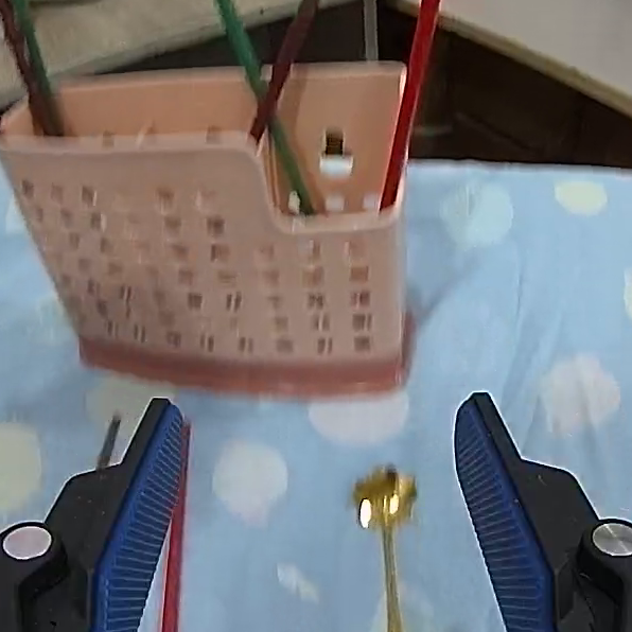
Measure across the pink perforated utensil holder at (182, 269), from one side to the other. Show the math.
Physical span ~ 15.9 cm
Edge pixels: (197, 71), (207, 387)
Span in the image = sqrt((207 - 197)**2 + (387 - 71)**2) = 316 px
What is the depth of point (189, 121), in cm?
31.5
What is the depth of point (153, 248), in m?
0.286
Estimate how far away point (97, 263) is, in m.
0.304
